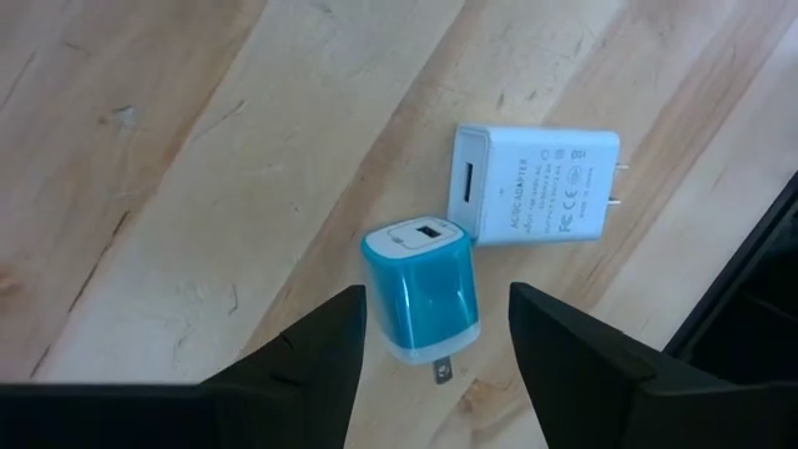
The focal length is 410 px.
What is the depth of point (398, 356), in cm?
11.8
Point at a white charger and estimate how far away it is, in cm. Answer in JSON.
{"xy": [531, 185], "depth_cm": 11.8}
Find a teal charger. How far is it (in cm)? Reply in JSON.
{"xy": [419, 289], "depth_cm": 10.9}
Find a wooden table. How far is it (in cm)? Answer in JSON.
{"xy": [163, 187], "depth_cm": 10.6}
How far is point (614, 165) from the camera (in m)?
0.126
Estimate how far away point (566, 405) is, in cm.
7.5
